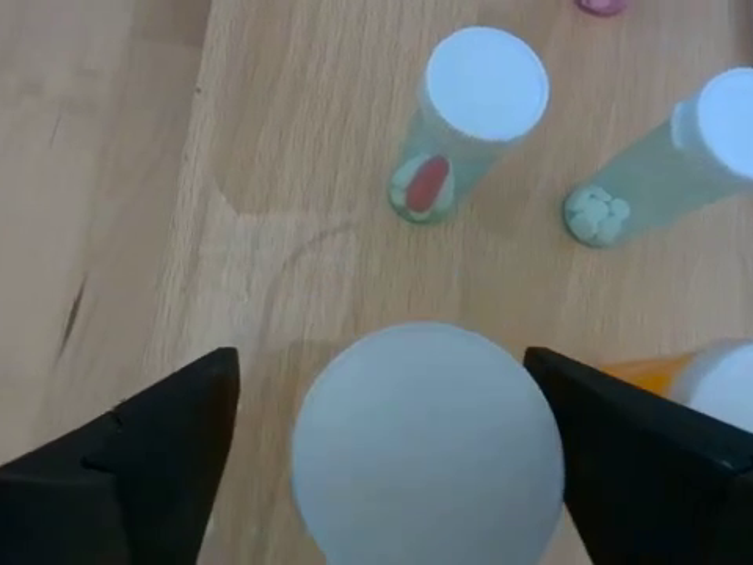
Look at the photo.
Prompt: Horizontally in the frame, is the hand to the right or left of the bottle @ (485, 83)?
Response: left

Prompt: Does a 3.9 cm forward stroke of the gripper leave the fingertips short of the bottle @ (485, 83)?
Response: no

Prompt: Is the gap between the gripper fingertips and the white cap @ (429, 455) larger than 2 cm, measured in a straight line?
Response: yes

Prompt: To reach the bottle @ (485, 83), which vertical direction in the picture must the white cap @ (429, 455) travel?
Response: up

